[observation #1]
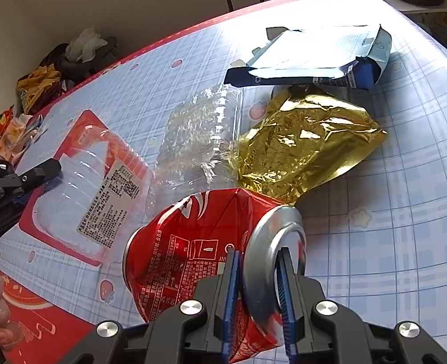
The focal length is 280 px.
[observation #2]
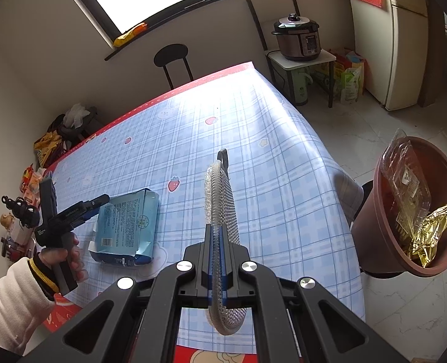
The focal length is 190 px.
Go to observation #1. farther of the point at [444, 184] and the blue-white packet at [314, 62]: blue-white packet at [314, 62]
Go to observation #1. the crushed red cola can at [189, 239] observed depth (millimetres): 142
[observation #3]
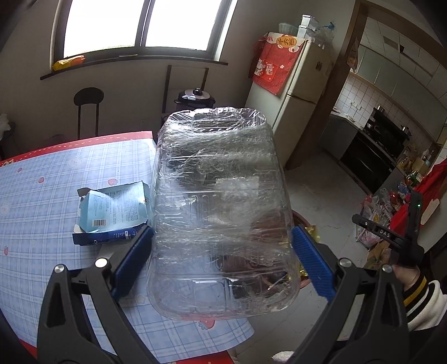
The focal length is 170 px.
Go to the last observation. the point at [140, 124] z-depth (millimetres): 1328
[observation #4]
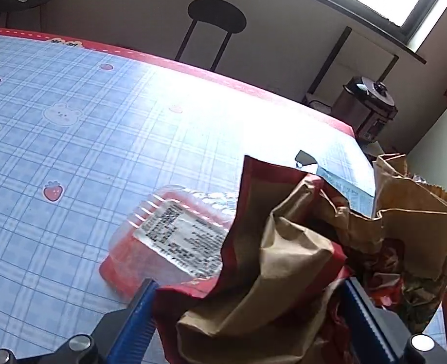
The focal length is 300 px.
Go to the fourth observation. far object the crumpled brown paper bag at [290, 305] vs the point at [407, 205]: point at [407, 205]
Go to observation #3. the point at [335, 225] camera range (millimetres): 1498
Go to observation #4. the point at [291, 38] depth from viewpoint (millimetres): 1316
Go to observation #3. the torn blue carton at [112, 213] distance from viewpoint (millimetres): 274
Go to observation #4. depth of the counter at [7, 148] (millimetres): 329
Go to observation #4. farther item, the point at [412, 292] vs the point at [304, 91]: point at [304, 91]
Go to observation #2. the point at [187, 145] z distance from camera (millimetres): 380
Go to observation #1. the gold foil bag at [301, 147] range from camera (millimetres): 220
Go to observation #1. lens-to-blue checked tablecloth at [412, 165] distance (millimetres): 189
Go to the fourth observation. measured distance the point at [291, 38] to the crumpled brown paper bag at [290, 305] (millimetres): 1463
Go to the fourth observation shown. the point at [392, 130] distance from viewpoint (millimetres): 1701
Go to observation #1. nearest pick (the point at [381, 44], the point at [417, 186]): point at [417, 186]
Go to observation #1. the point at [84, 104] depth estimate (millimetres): 653
